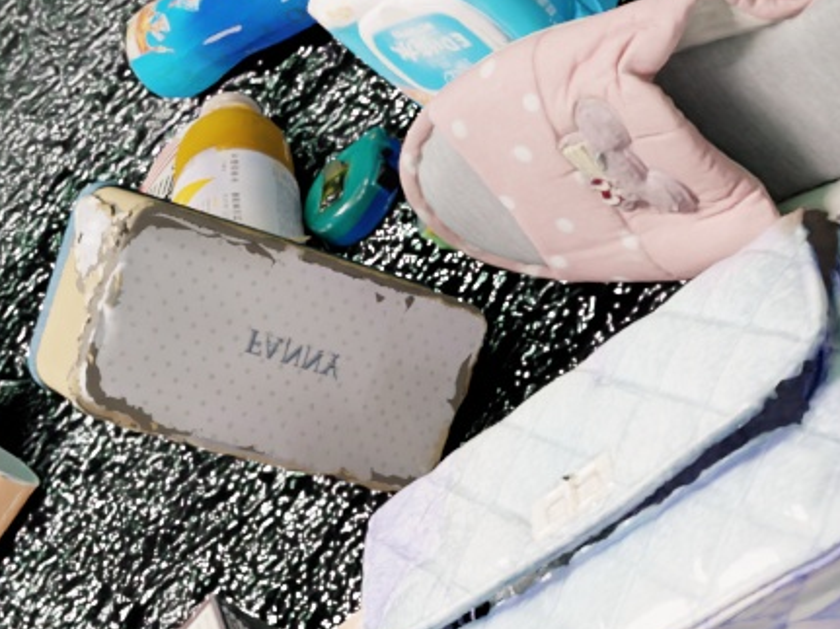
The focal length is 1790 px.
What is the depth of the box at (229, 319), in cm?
69.9
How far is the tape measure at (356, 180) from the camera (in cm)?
89.1
